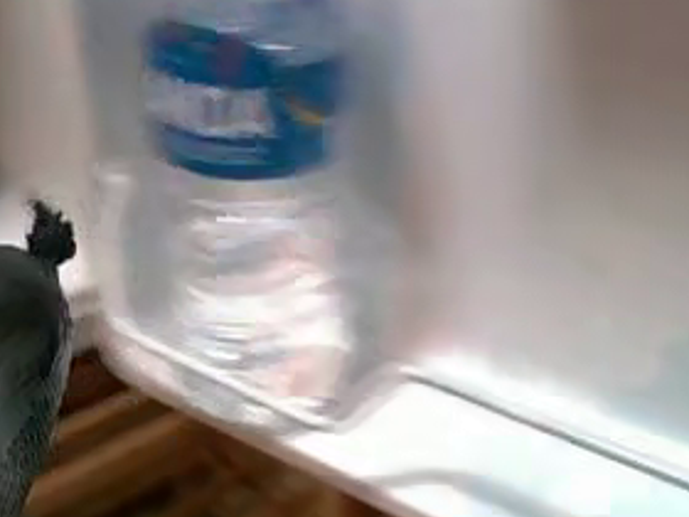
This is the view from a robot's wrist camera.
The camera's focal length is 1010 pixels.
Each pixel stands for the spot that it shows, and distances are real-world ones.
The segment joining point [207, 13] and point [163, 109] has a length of 3.4 centimetres.
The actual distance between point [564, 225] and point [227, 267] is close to 10.3 centimetres.
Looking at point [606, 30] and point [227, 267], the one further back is point [227, 267].
